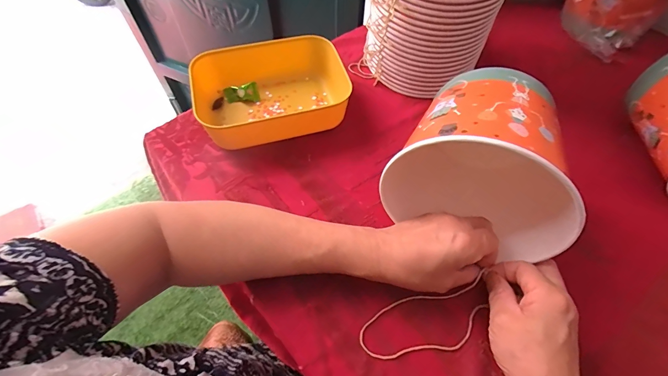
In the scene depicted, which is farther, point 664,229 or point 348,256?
point 664,229

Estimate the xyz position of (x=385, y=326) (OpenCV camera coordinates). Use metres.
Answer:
(0.049, 0.132, 0.320)

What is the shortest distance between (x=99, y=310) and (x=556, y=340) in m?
0.330

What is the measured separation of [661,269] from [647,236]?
0.037 m

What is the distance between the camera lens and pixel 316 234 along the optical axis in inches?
12.18

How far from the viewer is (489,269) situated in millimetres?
328

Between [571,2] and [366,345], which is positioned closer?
[366,345]

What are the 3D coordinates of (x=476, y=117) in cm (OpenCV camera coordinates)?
(11.4, -5.7, 26.4)

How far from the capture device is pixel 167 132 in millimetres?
447

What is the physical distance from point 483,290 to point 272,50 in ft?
1.338

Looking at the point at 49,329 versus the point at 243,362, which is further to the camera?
the point at 243,362

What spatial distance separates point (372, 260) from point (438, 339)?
0.102m

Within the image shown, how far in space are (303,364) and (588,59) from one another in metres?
0.618

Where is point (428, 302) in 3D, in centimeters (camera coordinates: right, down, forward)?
(9.4, 11.3, 33.0)

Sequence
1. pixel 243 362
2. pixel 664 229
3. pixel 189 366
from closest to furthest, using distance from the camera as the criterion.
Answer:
pixel 189 366, pixel 243 362, pixel 664 229

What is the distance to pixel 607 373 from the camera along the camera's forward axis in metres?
0.300

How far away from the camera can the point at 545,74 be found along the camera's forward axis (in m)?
0.521

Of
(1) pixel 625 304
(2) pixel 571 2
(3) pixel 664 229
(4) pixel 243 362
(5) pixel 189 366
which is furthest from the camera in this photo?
(2) pixel 571 2

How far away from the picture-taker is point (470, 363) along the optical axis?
0.303 metres

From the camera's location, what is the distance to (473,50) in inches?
17.97

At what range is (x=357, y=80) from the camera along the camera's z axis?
1.648 feet

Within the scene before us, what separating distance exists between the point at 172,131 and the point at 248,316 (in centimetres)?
28.9

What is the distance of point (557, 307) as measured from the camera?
0.845ft
